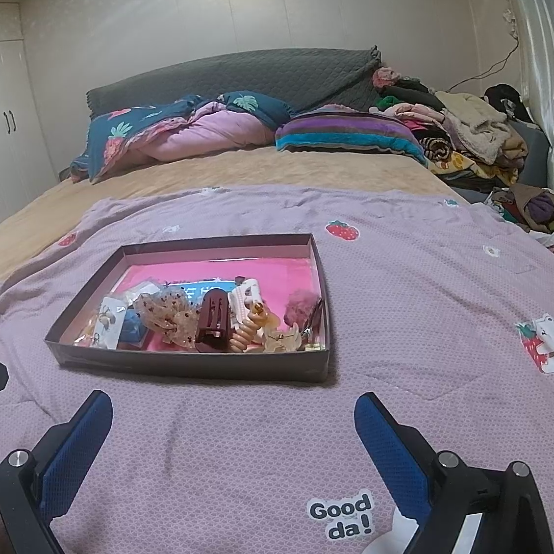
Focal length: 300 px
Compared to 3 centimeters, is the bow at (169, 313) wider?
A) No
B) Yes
B
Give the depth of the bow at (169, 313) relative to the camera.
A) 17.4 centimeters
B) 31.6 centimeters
B
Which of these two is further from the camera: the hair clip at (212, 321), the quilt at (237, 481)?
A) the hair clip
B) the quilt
A
